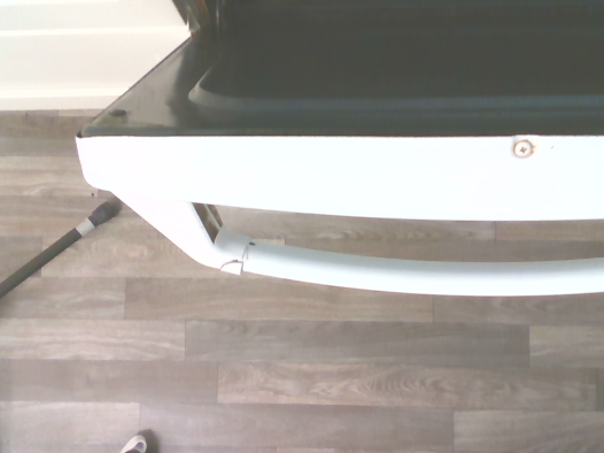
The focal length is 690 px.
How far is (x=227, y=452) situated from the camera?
113.3 centimetres

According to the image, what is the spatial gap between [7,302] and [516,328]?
83.9 centimetres

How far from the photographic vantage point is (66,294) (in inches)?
45.53

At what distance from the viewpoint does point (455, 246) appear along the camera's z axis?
116.7 cm

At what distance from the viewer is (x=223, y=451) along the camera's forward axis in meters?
1.133

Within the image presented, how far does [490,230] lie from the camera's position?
3.837 feet

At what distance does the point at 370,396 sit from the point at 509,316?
26.2cm

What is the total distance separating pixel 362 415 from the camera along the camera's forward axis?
1138 millimetres

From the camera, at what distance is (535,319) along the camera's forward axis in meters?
1.149

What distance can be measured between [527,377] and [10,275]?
0.866m

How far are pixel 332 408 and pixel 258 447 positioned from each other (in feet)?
0.441

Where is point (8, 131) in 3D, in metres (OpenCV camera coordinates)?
(-0.501, -0.162, 1.196)

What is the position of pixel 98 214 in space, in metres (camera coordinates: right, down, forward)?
(-0.335, -0.020, 1.145)

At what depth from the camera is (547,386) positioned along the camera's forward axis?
113.9cm

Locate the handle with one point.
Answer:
[446,273]
